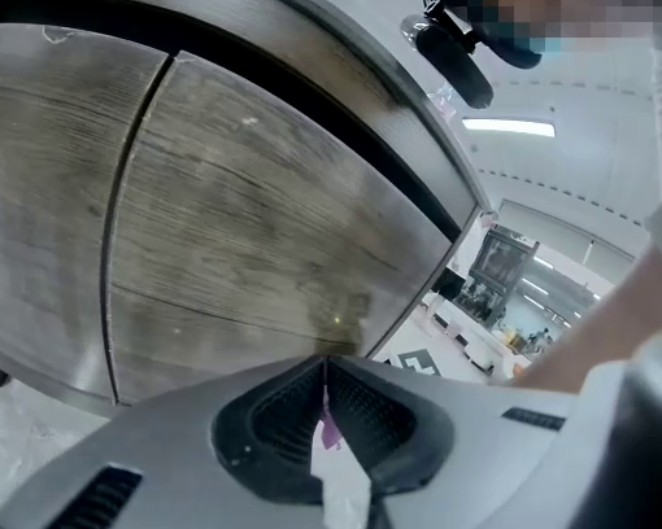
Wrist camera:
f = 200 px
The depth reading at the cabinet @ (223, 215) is 138 millimetres.
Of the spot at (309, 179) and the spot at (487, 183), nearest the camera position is the spot at (309, 179).
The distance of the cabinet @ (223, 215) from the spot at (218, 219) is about 5 millimetres.
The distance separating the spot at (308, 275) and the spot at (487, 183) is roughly 4489 millimetres.
